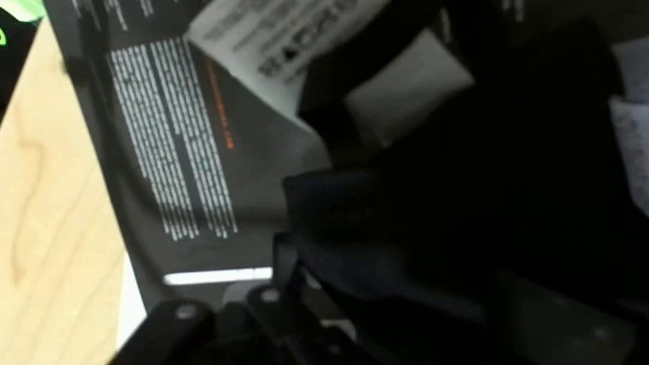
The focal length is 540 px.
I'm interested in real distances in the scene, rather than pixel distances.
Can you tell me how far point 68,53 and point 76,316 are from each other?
3.81 inches

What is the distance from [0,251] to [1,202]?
2.0 cm

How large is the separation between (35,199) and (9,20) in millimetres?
245

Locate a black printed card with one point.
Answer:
(178,154)

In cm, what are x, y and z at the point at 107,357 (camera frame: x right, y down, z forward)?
(-8.2, 6.6, 19.6)

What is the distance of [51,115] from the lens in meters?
0.17

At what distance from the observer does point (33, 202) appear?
18.3cm

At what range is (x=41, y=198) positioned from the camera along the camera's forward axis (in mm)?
181

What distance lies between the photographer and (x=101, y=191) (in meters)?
0.18

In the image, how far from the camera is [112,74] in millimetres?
153

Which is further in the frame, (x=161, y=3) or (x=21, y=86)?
(x=21, y=86)

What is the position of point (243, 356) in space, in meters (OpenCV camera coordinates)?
(-0.018, 0.038, 0.113)

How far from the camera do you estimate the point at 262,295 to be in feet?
0.40

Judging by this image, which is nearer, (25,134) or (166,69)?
(166,69)

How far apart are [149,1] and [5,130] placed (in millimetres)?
75

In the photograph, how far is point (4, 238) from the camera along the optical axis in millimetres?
190

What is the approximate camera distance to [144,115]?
0.15 metres

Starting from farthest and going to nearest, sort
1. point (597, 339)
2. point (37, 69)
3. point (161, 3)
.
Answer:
point (37, 69), point (161, 3), point (597, 339)
